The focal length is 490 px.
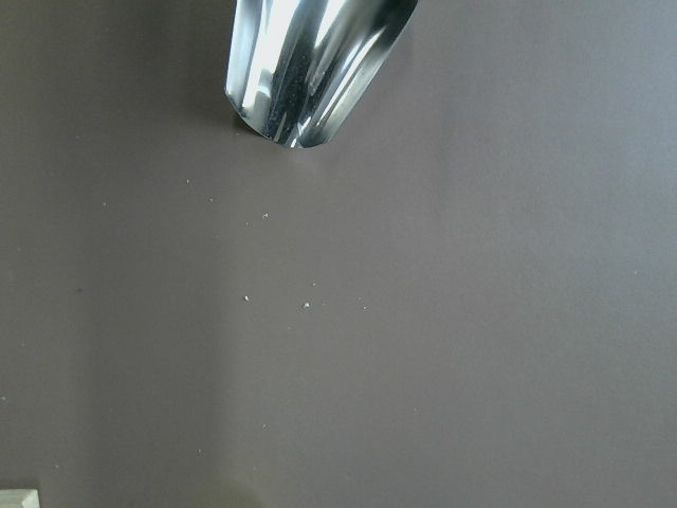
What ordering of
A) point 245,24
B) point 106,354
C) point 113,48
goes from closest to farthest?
point 245,24
point 113,48
point 106,354

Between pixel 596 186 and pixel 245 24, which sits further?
pixel 596 186

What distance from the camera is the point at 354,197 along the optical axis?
31.4 cm

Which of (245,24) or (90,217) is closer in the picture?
(245,24)

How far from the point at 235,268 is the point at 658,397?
0.303 metres

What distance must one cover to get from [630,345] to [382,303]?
0.173 metres

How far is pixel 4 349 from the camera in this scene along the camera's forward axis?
315 mm

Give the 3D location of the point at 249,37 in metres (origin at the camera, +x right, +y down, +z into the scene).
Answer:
(-0.051, -0.121, 0.276)

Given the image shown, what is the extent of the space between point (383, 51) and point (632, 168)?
18.2cm

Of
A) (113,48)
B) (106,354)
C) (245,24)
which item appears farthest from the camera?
(106,354)

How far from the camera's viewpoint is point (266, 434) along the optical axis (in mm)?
329

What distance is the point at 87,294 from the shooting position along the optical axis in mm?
313

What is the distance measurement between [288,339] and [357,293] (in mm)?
54

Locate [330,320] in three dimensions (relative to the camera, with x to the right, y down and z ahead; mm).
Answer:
(-6, 45, 322)

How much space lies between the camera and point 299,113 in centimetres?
29.4

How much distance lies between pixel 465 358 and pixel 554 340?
2.42 inches

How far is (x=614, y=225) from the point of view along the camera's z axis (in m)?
0.323

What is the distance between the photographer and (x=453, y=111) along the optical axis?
0.311 metres

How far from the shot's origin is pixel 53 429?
32.2cm

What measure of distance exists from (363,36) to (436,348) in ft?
0.657

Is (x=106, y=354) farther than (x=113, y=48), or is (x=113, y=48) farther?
(x=106, y=354)

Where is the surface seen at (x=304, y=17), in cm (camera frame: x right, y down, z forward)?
(-2.0, -13.4, 28.0)

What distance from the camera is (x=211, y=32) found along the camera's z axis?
29.9 cm
